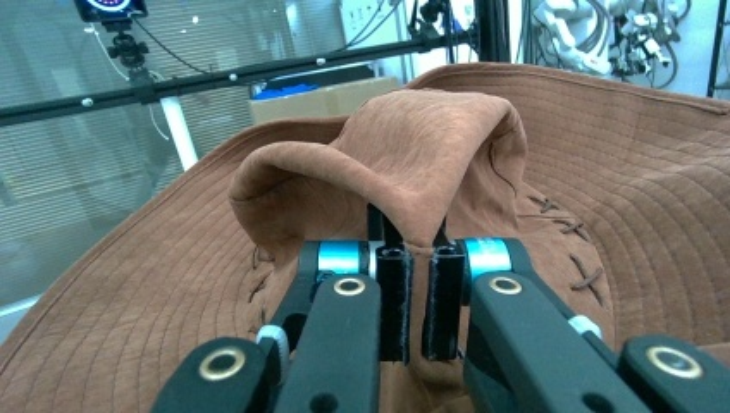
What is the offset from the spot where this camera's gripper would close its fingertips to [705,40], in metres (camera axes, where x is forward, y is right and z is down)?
(2.414, 2.297, -1.129)

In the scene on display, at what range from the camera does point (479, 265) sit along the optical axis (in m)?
0.088

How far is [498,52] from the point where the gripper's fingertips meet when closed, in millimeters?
1312

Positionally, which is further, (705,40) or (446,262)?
(705,40)

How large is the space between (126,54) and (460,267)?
1251 millimetres

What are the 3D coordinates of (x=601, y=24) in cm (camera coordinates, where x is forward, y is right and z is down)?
(246.6, 157.5, -120.4)

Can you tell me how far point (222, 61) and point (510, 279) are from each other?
1336 mm

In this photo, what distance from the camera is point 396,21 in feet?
4.402

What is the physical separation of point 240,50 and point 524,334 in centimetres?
136.8

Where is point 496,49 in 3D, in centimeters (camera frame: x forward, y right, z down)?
(123.4, 43.7, -52.0)

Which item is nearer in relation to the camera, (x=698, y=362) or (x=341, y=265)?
(x=698, y=362)

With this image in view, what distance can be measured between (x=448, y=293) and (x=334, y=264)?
2.8 cm

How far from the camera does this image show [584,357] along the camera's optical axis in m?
0.057

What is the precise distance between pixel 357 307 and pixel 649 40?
10.578 ft

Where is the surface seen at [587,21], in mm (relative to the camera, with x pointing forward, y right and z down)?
(2523, 1517, -1255)

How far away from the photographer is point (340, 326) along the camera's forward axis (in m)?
0.065

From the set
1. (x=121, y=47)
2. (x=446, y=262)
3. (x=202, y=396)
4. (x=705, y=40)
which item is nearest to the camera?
(x=202, y=396)

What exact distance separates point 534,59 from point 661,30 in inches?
33.21

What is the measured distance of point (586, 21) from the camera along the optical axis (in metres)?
2.527

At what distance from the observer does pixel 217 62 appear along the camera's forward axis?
1212 millimetres

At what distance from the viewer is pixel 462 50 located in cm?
133.7

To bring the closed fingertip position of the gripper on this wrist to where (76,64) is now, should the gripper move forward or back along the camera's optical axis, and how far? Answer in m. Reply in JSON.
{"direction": "forward", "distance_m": 0.977}

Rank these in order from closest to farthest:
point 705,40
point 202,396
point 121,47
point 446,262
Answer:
point 202,396
point 446,262
point 121,47
point 705,40

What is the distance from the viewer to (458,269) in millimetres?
89

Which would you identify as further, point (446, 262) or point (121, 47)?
point (121, 47)

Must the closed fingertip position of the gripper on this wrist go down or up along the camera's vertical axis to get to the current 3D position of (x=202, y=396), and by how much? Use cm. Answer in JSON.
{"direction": "down", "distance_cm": 2.0}

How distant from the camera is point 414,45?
4.325ft
